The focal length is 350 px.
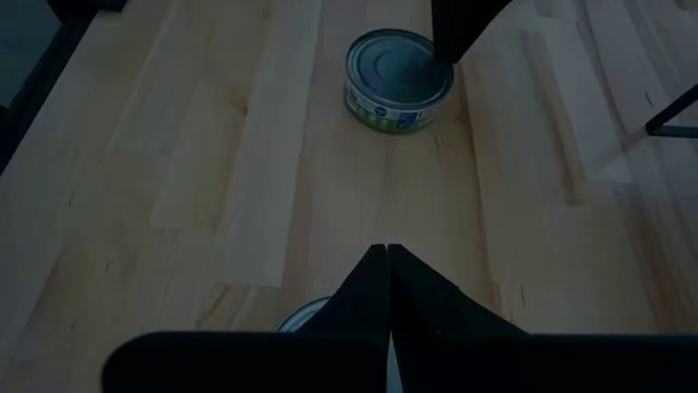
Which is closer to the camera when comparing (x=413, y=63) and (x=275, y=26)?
(x=413, y=63)

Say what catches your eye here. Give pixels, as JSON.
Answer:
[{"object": "red-and-green labelled tuna tin", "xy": [303, 319]}]

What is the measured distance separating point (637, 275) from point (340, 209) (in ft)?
0.716

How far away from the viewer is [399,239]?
0.807 feet

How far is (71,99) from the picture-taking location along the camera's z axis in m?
0.271

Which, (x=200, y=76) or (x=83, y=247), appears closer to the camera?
(x=83, y=247)

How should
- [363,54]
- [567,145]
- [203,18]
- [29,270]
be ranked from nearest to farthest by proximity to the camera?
[29,270] < [363,54] < [567,145] < [203,18]

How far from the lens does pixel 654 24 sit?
1.292 ft

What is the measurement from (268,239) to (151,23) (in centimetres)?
23.9

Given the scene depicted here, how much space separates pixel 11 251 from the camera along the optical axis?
0.217 m

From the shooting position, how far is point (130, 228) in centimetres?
23.0

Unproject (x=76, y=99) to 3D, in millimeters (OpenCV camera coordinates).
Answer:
(-213, -76, 272)

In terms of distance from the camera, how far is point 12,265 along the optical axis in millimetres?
213

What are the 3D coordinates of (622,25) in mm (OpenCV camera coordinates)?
(300, -190, 387)

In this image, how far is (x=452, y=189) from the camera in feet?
0.882

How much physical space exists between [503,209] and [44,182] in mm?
326

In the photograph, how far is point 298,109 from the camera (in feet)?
0.947

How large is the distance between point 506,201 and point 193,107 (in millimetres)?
255
